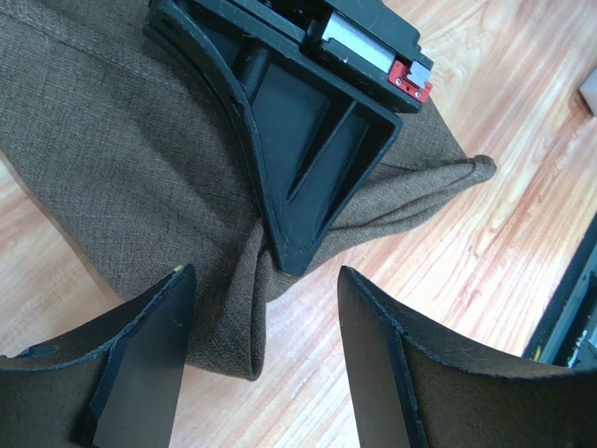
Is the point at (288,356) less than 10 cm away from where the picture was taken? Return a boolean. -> false
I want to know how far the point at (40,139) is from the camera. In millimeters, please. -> 161
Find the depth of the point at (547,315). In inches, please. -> 11.9
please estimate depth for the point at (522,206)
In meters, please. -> 0.304
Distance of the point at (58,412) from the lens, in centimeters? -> 5.2
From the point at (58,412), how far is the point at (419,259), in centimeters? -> 22.6
